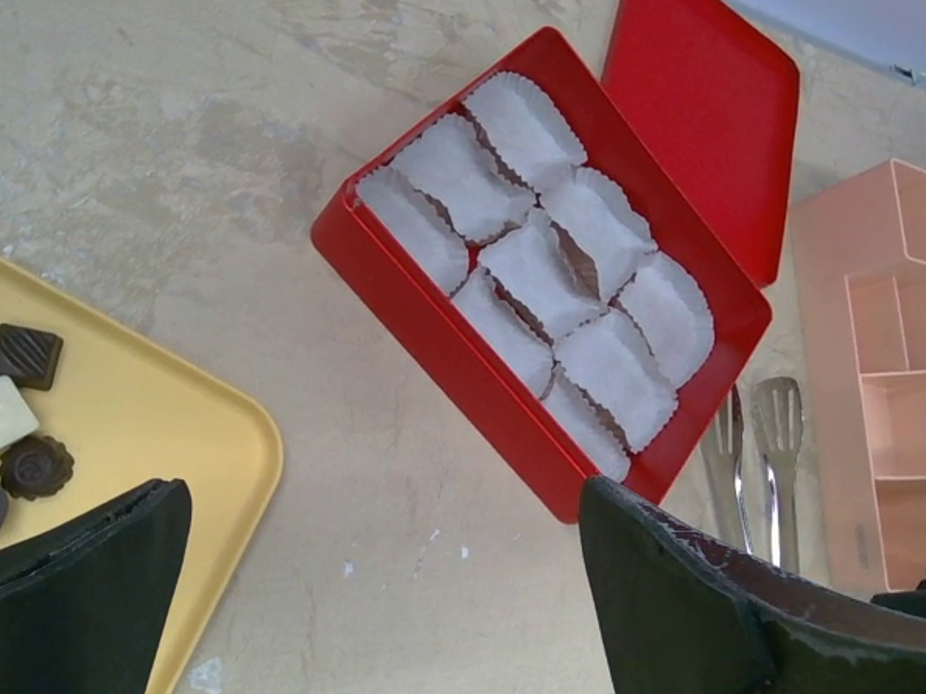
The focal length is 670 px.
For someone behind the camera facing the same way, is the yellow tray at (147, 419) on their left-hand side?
Yes

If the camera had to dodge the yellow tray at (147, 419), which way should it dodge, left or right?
Right

